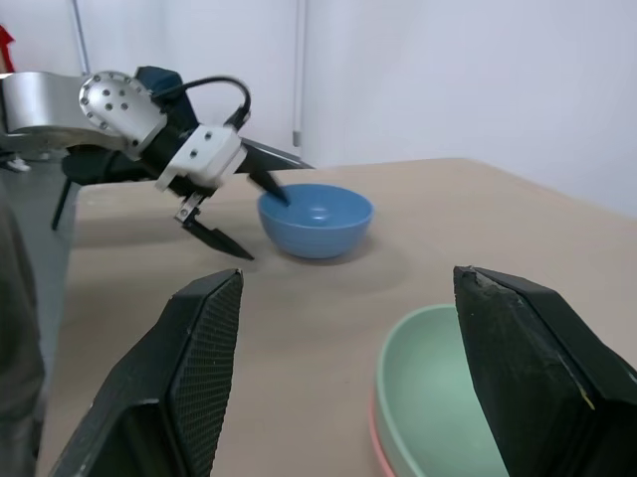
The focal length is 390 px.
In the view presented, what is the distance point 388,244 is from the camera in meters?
0.48

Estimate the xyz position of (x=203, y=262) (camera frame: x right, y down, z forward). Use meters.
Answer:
(-0.114, 0.026, 0.408)

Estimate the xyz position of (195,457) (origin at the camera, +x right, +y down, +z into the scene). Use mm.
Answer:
(-20, 37, 65)

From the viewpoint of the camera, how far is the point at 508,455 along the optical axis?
7.2cm

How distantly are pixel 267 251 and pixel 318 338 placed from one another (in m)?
0.14

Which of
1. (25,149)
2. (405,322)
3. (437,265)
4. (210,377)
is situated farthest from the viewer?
(437,265)

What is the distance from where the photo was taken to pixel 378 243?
0.48m

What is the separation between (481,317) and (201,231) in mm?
327

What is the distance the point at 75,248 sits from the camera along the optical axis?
1.380 ft

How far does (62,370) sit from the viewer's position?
0.28 meters

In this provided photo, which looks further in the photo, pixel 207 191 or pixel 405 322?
pixel 207 191

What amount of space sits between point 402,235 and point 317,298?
0.18m

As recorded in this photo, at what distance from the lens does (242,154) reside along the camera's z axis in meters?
0.35

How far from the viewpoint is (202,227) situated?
37.9 cm

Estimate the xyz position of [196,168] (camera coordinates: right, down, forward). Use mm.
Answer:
(-97, -58, 325)

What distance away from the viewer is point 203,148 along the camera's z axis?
33.2 cm

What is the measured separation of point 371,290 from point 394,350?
0.17 meters

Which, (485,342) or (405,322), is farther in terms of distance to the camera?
(405,322)

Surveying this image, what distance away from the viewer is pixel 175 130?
0.35 meters

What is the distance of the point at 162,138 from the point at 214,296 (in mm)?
307

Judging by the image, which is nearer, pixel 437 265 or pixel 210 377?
pixel 210 377

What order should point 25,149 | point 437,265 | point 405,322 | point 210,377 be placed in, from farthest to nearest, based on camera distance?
point 437,265 → point 25,149 → point 405,322 → point 210,377
